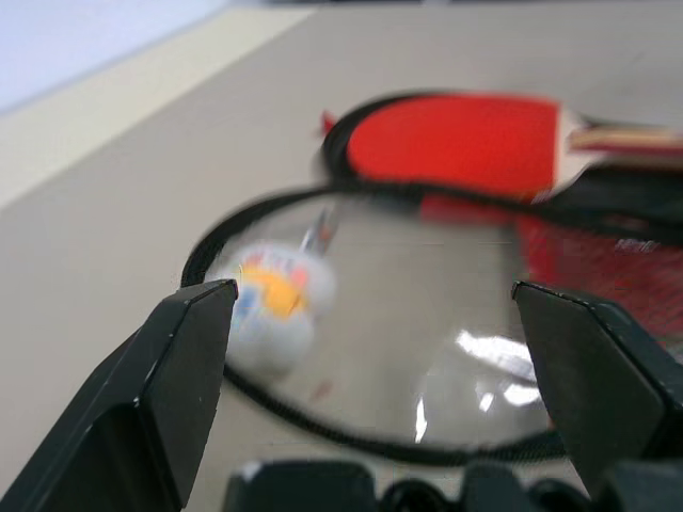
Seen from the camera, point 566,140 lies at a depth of 30cm.
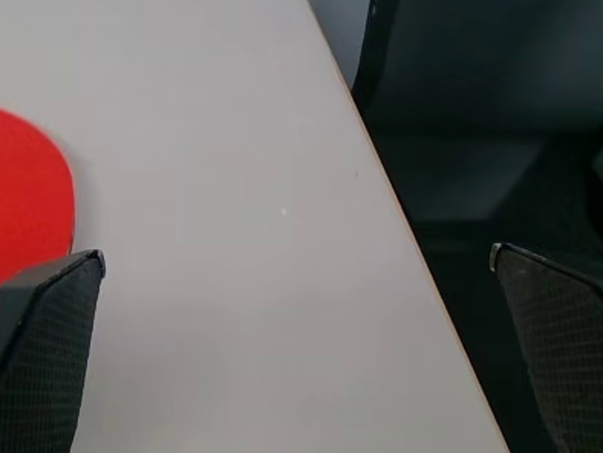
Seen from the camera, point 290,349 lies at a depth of 25cm.
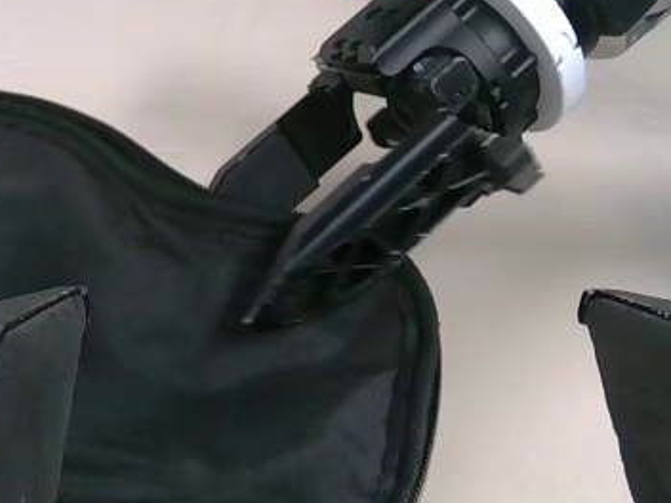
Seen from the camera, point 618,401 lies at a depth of 10cm.
